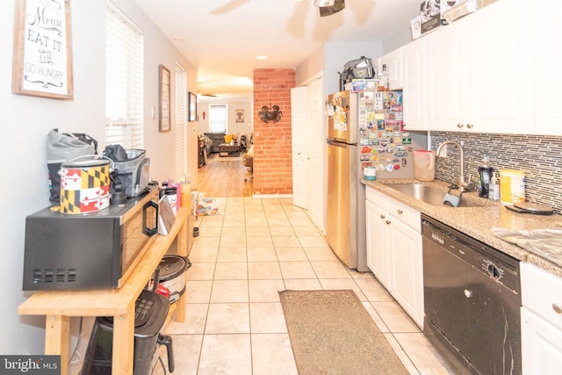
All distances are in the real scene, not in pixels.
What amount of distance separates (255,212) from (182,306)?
10.1 ft

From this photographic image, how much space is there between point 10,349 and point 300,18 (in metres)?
3.12

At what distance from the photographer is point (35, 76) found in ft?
4.44

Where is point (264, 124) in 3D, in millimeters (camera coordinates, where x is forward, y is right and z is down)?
(6062, -299, -1163)

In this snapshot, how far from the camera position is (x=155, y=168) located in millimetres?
3320

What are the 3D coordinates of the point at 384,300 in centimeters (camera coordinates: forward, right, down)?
(258, 81, 89)

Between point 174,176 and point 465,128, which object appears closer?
point 465,128

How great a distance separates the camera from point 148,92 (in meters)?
2.98

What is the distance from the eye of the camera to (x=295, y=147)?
5.51m

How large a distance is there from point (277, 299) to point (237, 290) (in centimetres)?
37

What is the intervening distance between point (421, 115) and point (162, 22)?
8.28 ft

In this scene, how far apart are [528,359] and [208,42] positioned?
403 centimetres

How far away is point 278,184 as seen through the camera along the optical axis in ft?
20.6

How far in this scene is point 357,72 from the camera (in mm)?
3258

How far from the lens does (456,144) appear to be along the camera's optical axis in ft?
7.68

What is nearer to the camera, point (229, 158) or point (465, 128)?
point (465, 128)

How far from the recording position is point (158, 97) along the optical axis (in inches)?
128

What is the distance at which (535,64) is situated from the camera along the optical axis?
1516 millimetres

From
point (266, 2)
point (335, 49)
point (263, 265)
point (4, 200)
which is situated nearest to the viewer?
point (4, 200)

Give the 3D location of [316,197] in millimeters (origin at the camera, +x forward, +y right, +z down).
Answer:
(4621, 499, 135)

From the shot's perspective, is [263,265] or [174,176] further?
[174,176]

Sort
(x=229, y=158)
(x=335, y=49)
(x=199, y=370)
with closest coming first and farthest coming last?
(x=199, y=370)
(x=335, y=49)
(x=229, y=158)

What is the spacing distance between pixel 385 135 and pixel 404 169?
0.36m
